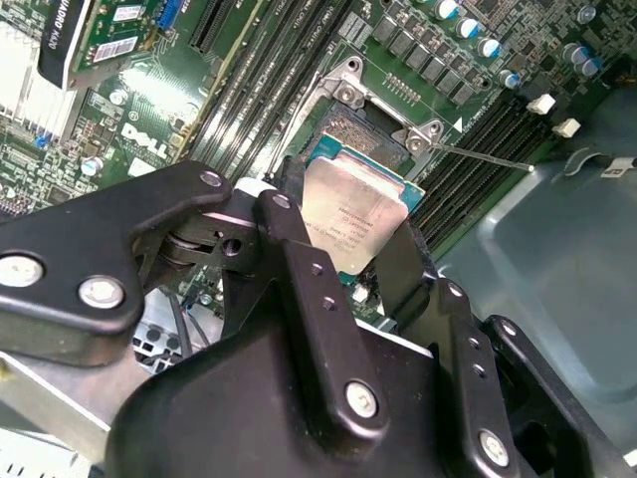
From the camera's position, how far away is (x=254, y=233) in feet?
0.342

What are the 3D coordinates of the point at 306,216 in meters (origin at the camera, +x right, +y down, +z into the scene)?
(-0.004, -0.008, 0.148)

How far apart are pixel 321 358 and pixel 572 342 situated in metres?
0.143

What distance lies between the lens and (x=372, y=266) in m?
0.258

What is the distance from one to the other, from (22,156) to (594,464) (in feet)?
0.929

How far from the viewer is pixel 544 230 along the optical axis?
20.4 centimetres

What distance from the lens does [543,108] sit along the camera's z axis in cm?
19.0

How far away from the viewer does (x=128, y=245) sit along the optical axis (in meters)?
0.072

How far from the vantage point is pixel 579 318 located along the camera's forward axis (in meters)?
0.163

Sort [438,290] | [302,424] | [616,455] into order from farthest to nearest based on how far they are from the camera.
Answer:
[438,290] → [616,455] → [302,424]

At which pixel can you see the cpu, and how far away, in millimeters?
(353, 222), 150 millimeters

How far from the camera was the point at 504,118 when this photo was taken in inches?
8.22

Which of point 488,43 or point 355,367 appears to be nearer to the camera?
point 355,367

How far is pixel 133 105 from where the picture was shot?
0.209 metres

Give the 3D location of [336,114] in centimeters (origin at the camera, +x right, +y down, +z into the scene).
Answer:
(1.1, -6.5, 20.8)

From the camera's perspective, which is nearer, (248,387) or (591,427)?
(248,387)

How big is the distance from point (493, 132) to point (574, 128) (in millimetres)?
38

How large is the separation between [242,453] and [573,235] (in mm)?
191
